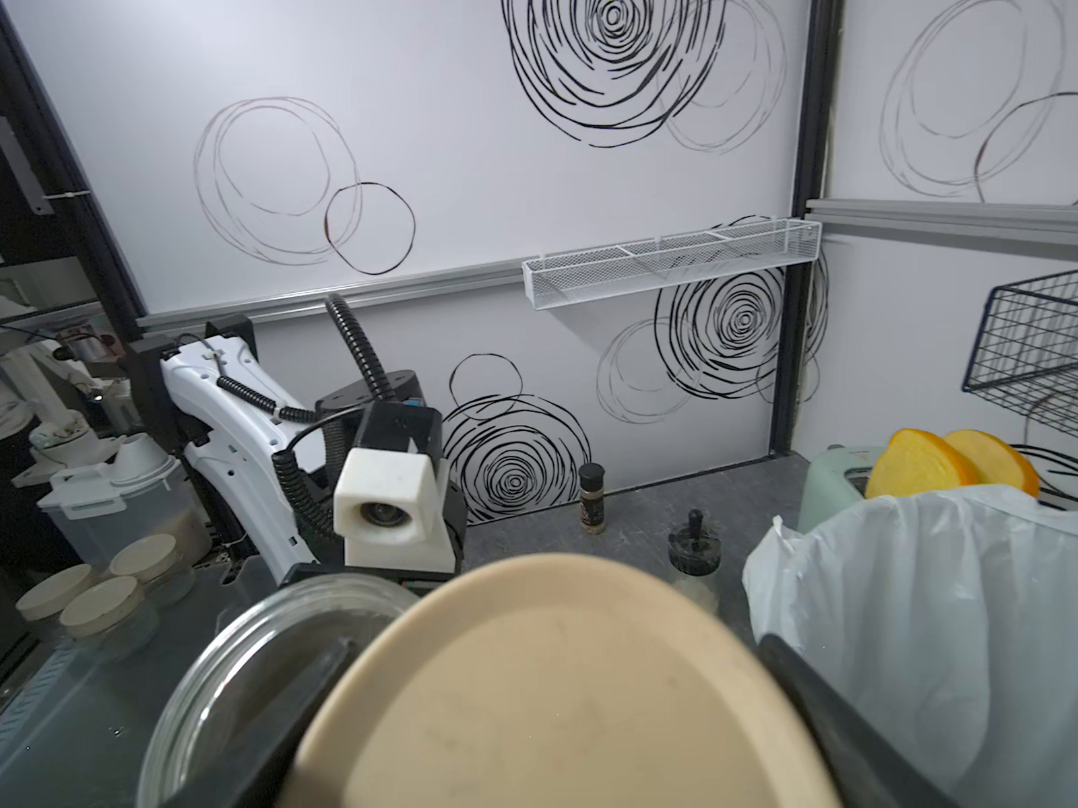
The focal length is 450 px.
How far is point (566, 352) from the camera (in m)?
0.778
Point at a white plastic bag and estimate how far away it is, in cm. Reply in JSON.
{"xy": [1007, 627], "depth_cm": 30.1}
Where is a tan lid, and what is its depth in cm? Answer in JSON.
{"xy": [113, 598], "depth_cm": 61.0}
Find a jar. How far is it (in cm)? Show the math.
Pixel: (153, 562)
Edges: (135, 541), (169, 605)
Span in the image = sqrt((169 - 135)^2 + (605 - 541)^2) = 72 px
Actual span: about 10.5 cm
Depth = focal length * actual span / span in the image = 450 * 10.5 / 72 = 65.6 cm
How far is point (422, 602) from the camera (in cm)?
7.9
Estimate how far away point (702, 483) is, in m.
0.820
